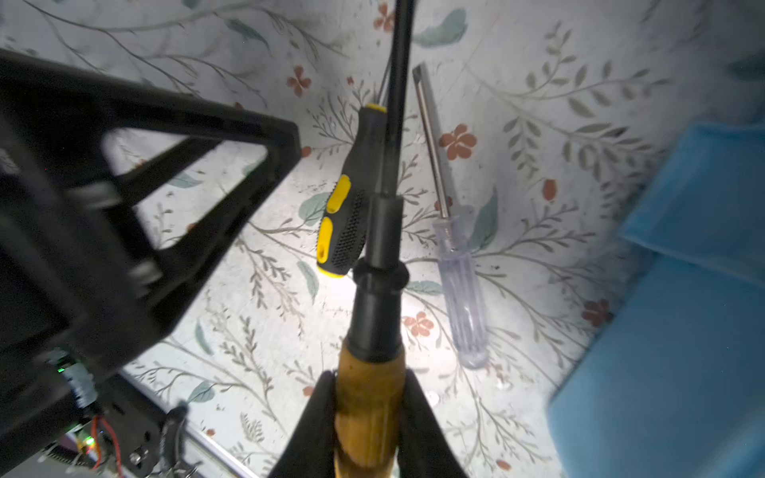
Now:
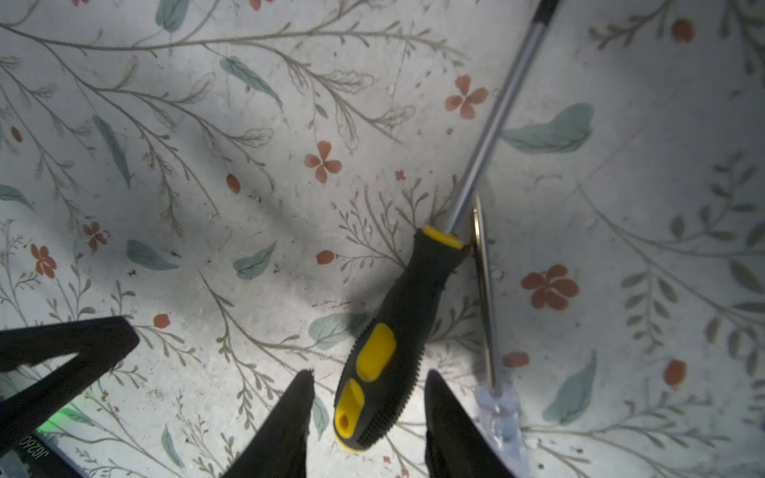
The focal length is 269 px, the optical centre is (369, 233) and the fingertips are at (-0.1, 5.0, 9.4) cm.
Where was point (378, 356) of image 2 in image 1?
[340, 196]
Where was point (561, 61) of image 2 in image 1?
out of view
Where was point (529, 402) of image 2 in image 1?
[457, 235]
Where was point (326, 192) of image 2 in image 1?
[302, 103]
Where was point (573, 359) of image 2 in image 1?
[482, 194]
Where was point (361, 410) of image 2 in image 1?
[331, 235]
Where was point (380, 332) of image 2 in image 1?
[341, 181]
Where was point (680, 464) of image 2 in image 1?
[566, 262]
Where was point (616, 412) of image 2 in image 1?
[516, 230]
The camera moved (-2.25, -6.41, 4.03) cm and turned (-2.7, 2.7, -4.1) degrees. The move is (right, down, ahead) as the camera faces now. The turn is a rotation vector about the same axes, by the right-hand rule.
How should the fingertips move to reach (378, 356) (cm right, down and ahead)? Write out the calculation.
Match in image 1: (340, 196)
Lens distortion: small
With the camera's turn undone = (340, 196) rotated by (2.7, -2.7, 4.1) degrees = (330, 180)
Parallax in y = 180 - 356 = -176 px
Pixels from centre = 180 - 233 = -53 px
Depth = (focal length * move down - pixels from centre * move ahead) / parallax = (269 * (-6.41) - (-53) * 4.03) / (-176) = (-1724.29 - (-213.59)) / (-176) = -1510.7 / (-176) = 8.6 cm
Right of the camera ≈ 0.3 cm
Down from the camera ≈ 3.7 cm
From the fingertips = (right, down, depth) - fingertips = (0.3, 3.7, 8.6) - (-0.1, 5.0, 9.4) = (0.4, -1.3, -0.8) cm
Between the fingers? maybe
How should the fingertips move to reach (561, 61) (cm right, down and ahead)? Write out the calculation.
Match in image 1: out of view, so can't triangulate
Depth ≈ 8.2 cm
Right of the camera ≈ 5.9 cm
Down from the camera ≈ -4.9 cm
From the fingertips = (right, down, depth) - fingertips = (5.9, -4.9, 8.2) - (-0.1, 5.0, 9.4) = (6.0, -9.9, -1.2) cm
Between the fingers? no
